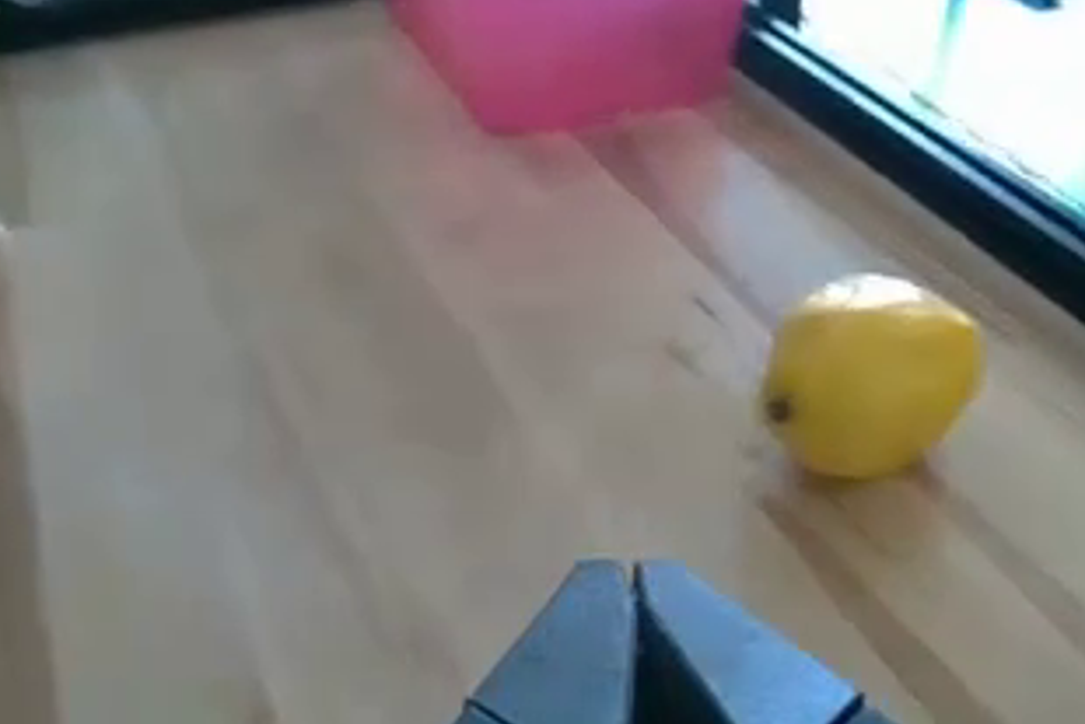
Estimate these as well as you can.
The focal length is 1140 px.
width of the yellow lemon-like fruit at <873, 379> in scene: 55 millimetres
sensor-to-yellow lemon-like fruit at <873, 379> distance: 284 millimetres
